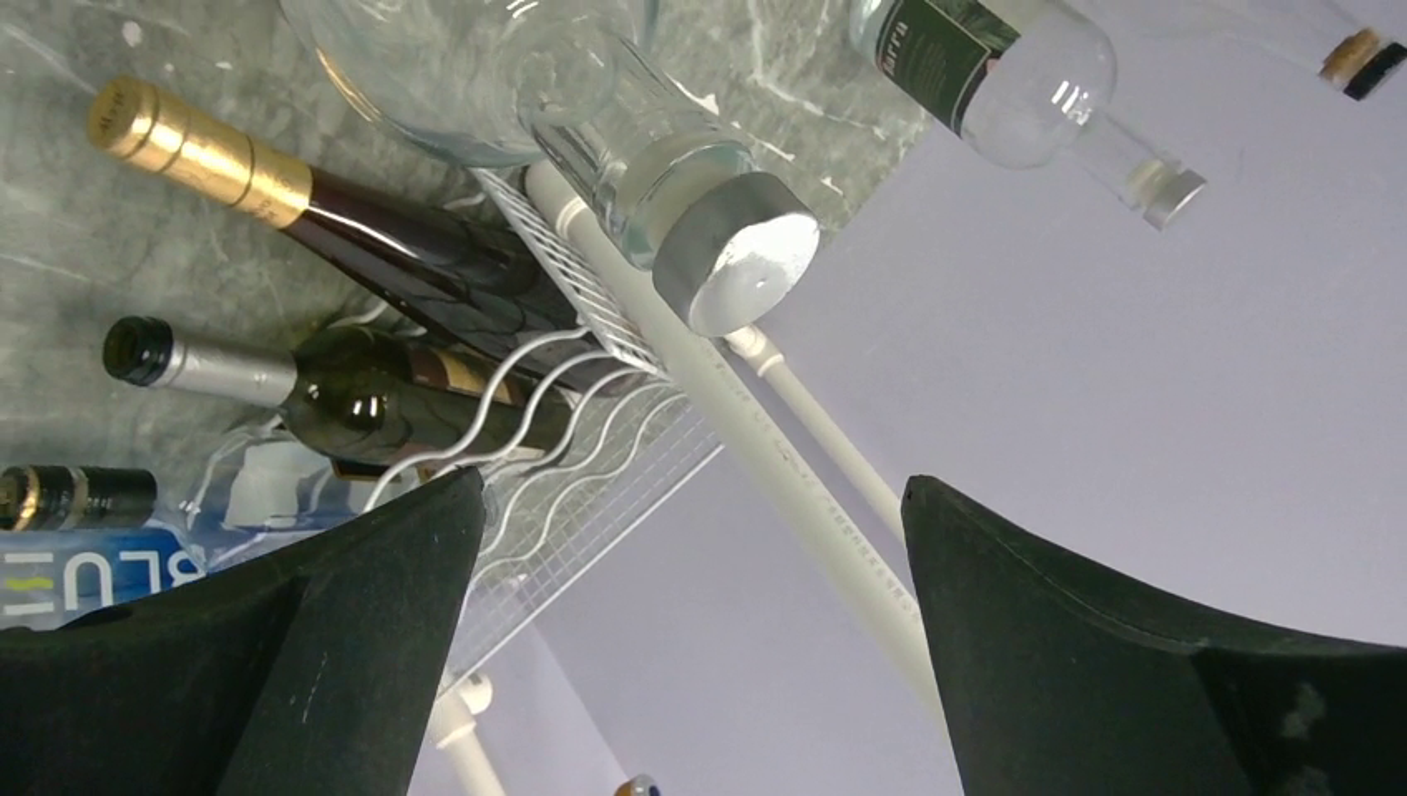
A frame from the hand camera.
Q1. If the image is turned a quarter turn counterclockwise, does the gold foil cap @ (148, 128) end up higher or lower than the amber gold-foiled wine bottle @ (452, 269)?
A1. lower

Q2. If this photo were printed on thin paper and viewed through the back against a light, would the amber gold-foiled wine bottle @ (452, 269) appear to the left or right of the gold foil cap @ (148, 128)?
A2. left

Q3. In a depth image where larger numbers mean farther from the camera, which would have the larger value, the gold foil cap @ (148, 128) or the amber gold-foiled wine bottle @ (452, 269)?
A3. the amber gold-foiled wine bottle

